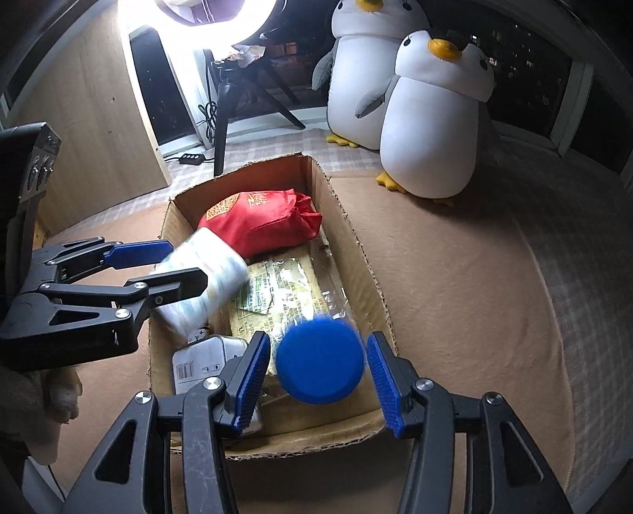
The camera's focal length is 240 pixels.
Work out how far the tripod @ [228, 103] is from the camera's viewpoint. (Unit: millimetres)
278 millimetres.
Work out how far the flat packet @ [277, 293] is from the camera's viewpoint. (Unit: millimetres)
189 millimetres.
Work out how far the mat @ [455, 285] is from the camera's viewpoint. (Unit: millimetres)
217 millimetres.
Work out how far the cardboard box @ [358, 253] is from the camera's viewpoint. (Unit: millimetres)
177 millimetres.
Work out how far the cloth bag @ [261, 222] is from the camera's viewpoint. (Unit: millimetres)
193 millimetres.
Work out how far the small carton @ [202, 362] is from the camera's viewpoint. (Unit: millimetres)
145 millimetres.
